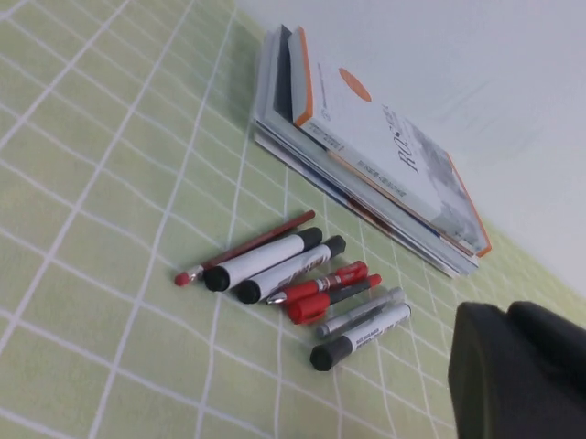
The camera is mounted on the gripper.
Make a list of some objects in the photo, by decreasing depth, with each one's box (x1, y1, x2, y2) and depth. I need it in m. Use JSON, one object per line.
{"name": "white book", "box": [288, 27, 490, 256], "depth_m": 0.514}
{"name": "silver pen", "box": [316, 287, 405, 338], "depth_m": 0.437}
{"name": "red pen", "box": [266, 261, 368, 305], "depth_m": 0.432}
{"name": "red pen", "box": [287, 274, 382, 325], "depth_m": 0.367}
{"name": "dark red pencil", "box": [175, 210, 315, 286], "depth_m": 0.313}

